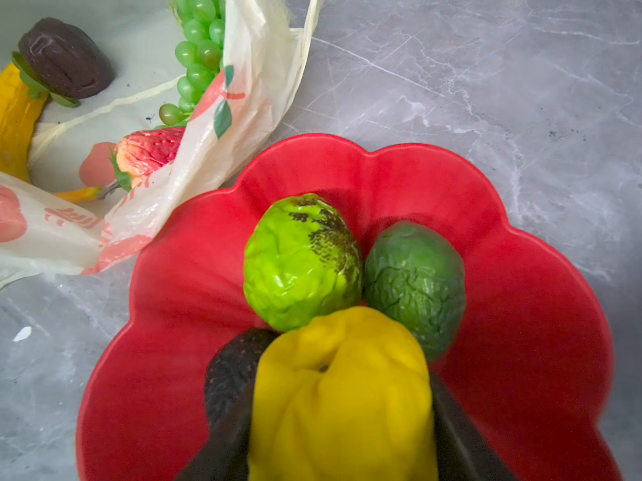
Find a darker green wrinkled fruit. Give the pixel, then the depth in meters. (414, 283), 0.131m
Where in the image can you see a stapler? stapler not found
Find a red flower-shaped plastic dish. Give the pixel, then the depth in meters. (524, 271), 0.137m
At what distance from the camera does the dark avocado at (232, 366) appear (meters)? about 0.136m
Where in the image can you see the yellow plastic lemon? (340, 366)
